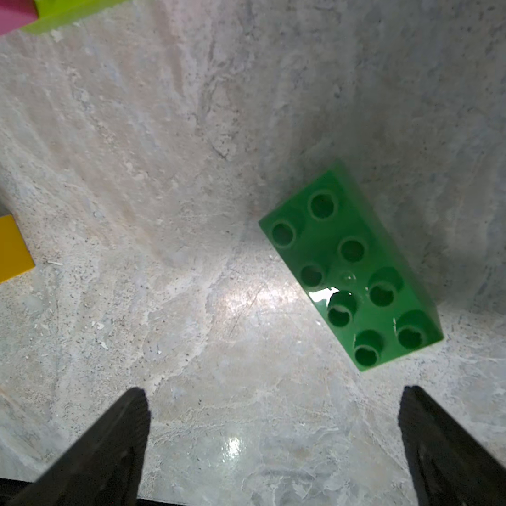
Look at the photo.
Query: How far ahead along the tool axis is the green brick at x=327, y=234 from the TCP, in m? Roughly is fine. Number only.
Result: 0.03
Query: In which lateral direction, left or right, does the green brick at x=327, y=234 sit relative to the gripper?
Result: right
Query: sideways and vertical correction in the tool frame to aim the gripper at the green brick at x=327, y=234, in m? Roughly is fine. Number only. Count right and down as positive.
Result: (0.02, -0.04)
